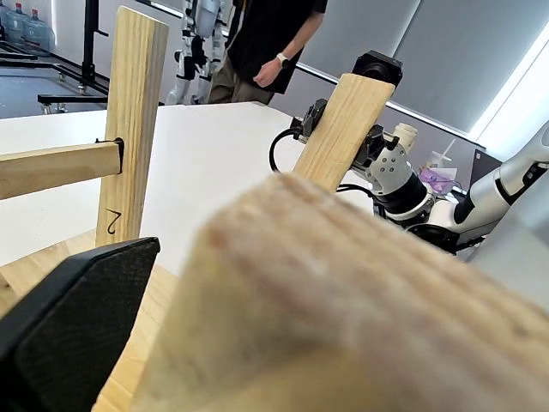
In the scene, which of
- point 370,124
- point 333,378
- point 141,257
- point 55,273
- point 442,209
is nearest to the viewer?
point 55,273

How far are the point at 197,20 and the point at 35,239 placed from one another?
6.934ft

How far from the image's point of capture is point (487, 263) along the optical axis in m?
0.216

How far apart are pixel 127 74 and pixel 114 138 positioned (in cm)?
4.4

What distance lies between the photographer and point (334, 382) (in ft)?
0.372

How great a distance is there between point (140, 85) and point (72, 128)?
0.444m

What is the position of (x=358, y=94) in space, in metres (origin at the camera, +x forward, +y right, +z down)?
(0.178, 0.058, -0.089)

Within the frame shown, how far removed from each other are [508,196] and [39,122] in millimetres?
733

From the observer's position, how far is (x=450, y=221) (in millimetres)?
361

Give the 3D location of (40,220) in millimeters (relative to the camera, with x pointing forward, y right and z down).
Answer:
(300, -269, -5)

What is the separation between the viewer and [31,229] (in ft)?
0.936

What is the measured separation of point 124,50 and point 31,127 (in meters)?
0.435

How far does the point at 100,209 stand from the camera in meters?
0.210

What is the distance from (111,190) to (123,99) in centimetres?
6.8

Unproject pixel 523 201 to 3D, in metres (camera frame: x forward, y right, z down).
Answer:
(0.217, 0.209, -0.020)

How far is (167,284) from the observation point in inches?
10.44

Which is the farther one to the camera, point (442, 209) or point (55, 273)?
point (442, 209)

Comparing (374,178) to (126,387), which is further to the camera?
(374,178)

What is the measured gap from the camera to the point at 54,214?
31.4 centimetres

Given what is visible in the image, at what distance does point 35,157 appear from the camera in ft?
0.470

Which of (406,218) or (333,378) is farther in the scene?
(406,218)

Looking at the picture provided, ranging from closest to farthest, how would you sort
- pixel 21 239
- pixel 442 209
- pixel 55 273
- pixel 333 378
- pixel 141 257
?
pixel 55 273
pixel 141 257
pixel 333 378
pixel 21 239
pixel 442 209

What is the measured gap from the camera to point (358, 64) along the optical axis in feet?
0.744
